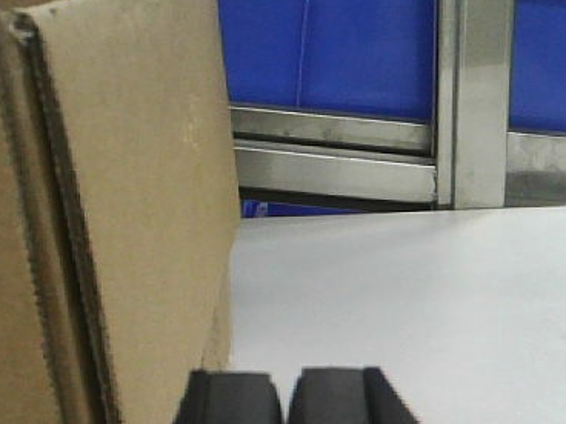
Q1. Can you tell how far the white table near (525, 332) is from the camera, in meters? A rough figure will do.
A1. 0.52 meters

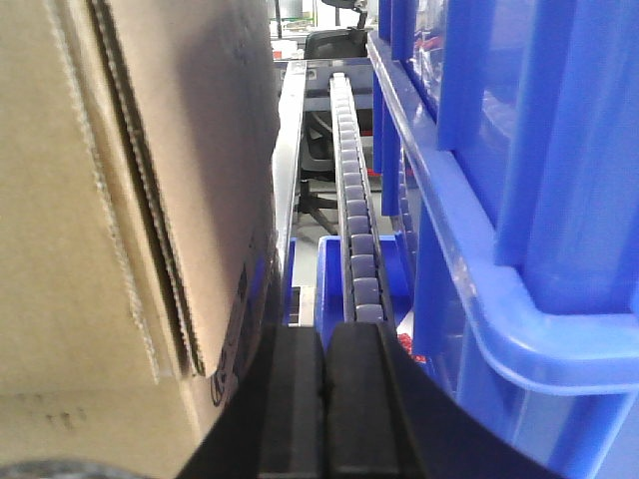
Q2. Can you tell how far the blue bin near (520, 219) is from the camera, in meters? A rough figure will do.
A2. 0.17 meters

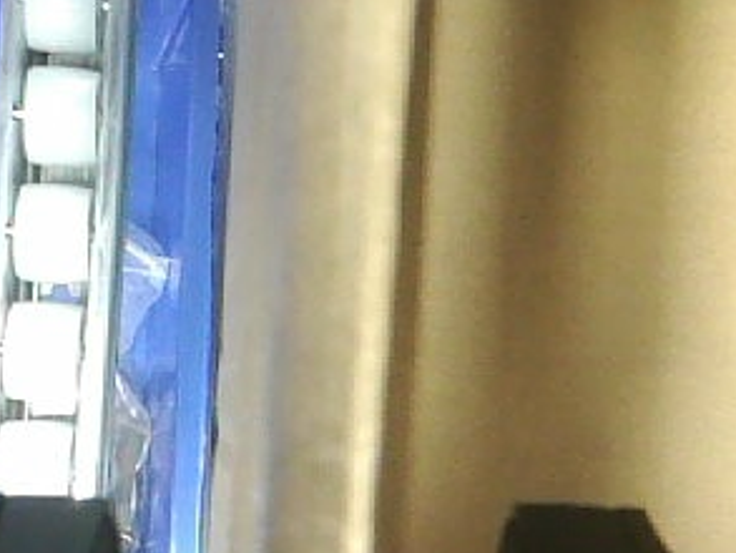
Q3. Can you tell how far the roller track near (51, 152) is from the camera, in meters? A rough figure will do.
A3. 0.39 meters

